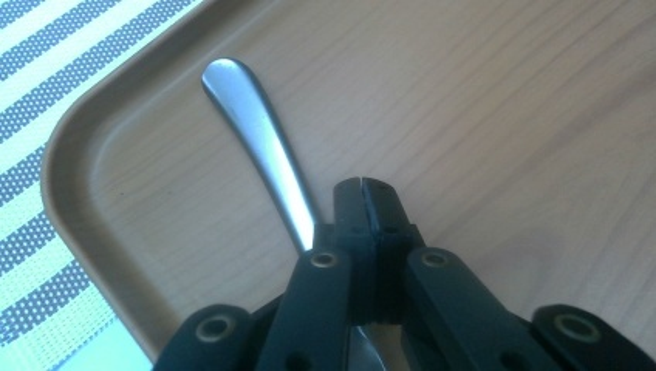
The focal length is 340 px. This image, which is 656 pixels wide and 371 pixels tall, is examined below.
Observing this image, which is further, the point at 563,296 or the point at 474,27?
the point at 474,27

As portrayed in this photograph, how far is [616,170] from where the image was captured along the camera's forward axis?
0.376ft

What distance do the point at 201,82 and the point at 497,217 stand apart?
11.5cm

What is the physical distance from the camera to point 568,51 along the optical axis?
4.91 inches

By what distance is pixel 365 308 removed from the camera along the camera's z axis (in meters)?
0.077

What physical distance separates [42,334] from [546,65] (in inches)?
7.88

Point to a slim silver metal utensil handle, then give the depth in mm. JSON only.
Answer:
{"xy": [256, 132], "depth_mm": 118}

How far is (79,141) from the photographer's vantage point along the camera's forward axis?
11.7 centimetres

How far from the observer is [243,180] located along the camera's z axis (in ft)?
0.386

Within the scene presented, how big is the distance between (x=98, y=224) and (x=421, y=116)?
119 mm

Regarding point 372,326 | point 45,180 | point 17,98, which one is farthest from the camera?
point 17,98

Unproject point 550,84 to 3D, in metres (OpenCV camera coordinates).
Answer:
(0.081, -0.037, 0.122)

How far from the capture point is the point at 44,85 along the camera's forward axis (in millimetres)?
131

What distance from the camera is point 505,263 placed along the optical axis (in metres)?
0.109

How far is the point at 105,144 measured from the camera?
0.121 meters

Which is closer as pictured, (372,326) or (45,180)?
(372,326)

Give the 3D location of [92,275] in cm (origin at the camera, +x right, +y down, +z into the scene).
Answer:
(-7.2, 2.8, 10.2)

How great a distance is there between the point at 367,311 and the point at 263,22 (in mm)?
112
